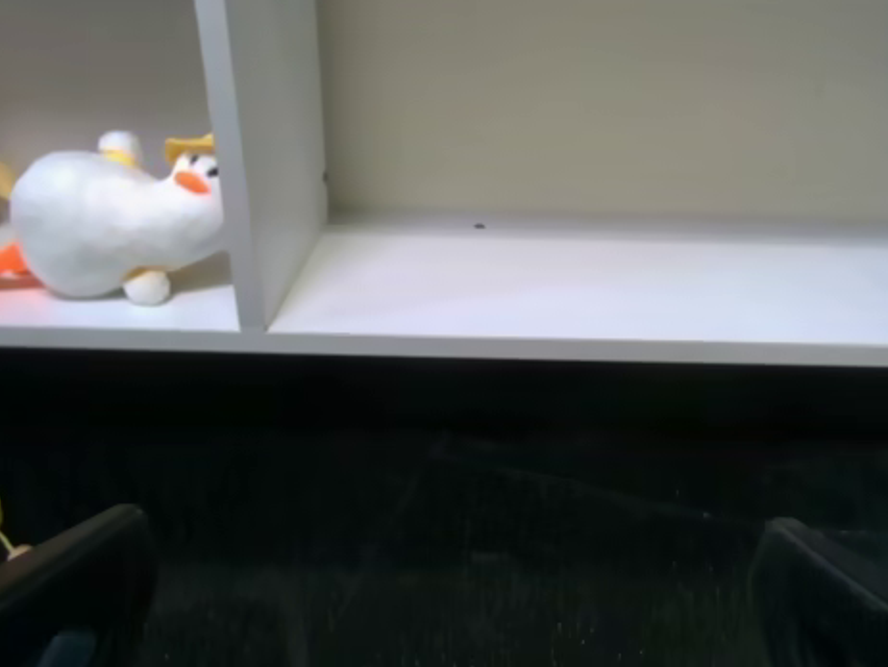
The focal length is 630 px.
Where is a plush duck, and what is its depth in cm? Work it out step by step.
Location: (114, 225)
Edge pixels: (67, 297), (71, 153)
Span in pixels = √((71 - 67)² + (297 - 153)²) = 144 px
Real span ≈ 7.4 cm
Depth = focal length × real span / span in pixels = 630 × 7.4 / 144 = 32.4 cm
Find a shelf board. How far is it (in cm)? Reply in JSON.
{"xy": [789, 295], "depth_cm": 35.7}
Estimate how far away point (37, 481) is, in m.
0.346
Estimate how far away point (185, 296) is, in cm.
33.4
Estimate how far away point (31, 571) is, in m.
0.074
